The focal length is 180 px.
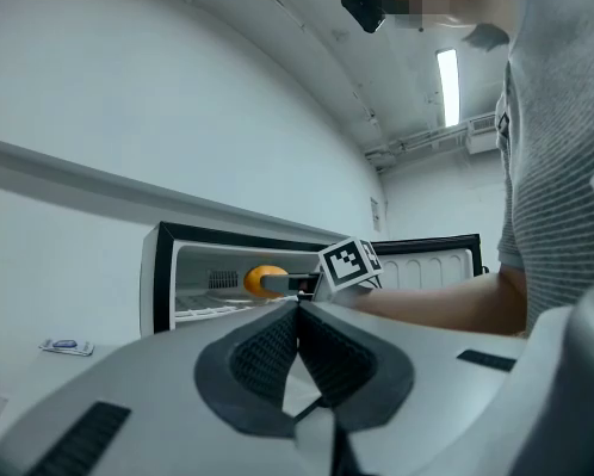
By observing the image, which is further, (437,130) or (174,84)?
(437,130)

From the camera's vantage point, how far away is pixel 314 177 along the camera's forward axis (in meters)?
1.726

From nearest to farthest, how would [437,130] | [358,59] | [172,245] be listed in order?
[172,245]
[358,59]
[437,130]

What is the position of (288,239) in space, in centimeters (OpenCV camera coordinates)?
(-8.0, 1.2, 161.3)

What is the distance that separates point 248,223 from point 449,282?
1189 mm

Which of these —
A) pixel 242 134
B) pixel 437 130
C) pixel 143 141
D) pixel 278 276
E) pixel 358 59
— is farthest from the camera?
pixel 437 130

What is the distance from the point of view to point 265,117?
1284 millimetres

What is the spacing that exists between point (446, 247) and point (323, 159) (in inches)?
68.97

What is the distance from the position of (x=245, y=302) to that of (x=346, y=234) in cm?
188.6

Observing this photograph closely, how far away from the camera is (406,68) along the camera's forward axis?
1.443 meters

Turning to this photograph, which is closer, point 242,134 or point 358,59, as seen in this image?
point 242,134

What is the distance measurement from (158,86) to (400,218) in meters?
3.794

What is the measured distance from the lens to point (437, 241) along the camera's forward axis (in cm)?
41.3

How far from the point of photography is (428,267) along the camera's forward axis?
1.388ft

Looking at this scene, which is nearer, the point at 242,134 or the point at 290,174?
the point at 242,134

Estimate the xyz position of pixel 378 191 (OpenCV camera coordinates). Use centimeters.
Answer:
(160.0, -87.5, 324.9)

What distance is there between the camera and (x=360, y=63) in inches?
58.37

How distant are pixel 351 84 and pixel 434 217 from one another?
2.626 meters

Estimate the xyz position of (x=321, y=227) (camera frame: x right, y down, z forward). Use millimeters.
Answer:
(239, -103, 1750)

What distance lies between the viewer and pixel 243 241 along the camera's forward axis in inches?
12.73

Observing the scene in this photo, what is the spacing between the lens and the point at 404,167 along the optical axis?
3.160 meters

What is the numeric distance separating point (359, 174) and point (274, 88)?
180.0 cm

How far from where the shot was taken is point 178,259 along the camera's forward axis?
393 millimetres
